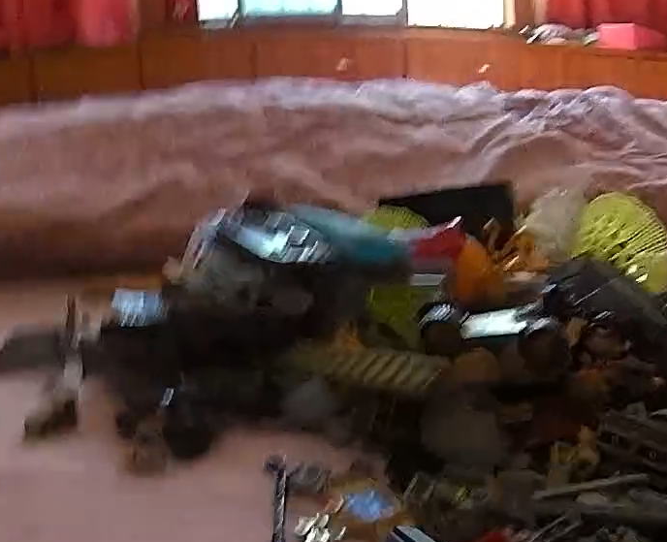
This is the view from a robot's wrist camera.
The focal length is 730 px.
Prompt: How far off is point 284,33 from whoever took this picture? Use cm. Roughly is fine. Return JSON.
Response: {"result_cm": 249}

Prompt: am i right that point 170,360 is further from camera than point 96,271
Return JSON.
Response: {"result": false}

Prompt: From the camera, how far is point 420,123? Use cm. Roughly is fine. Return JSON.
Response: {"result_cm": 76}

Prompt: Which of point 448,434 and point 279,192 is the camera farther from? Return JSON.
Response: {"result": "point 279,192"}

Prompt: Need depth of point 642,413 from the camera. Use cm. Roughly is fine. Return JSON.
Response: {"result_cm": 27}

